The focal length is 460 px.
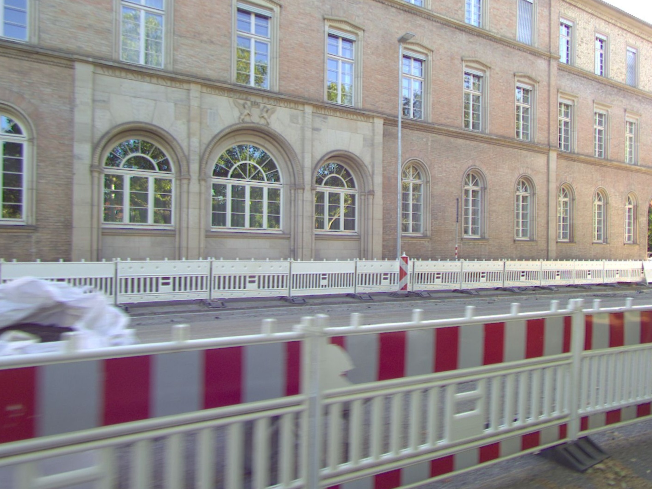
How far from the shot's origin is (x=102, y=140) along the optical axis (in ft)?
38.9

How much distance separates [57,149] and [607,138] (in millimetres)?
25973

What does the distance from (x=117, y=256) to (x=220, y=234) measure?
4.06 meters

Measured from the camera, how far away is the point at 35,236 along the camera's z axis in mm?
10951

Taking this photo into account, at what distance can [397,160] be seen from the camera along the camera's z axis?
1681 cm

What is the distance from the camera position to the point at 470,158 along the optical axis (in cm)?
1898

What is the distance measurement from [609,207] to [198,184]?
74.1 ft

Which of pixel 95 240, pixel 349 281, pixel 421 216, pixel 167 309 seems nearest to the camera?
pixel 167 309

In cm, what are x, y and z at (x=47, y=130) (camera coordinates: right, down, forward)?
(-691, -272, 1105)

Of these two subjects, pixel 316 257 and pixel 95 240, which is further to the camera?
pixel 316 257

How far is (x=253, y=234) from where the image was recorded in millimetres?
14342

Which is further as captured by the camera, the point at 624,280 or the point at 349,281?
the point at 624,280

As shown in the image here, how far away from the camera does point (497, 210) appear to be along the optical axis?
19.9 m

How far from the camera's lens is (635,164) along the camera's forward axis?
86.0 feet

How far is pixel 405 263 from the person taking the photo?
45.8 ft

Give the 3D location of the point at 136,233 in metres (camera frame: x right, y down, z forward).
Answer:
(-5.28, -0.28, 12.49)

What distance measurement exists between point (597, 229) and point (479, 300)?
48.8 ft

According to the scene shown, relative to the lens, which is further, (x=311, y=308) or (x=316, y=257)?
(x=316, y=257)

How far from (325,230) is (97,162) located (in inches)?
292

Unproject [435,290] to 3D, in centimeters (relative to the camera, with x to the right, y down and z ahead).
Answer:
(344, 141, 1454)

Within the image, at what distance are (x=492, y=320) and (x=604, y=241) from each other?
19125mm

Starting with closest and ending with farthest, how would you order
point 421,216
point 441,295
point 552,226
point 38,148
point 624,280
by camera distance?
point 38,148
point 441,295
point 421,216
point 624,280
point 552,226

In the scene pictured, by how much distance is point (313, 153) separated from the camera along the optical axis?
15.0 metres
